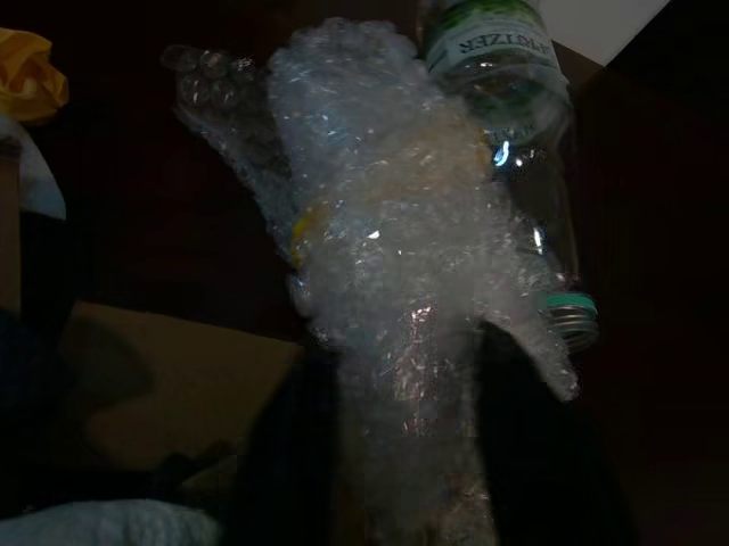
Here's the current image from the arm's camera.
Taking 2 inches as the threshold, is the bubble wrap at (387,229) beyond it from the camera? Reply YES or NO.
YES
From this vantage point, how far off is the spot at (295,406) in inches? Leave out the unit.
3.1
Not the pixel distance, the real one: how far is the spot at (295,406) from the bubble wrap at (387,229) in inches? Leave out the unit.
1.7
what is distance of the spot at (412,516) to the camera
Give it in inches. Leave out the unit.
3.8
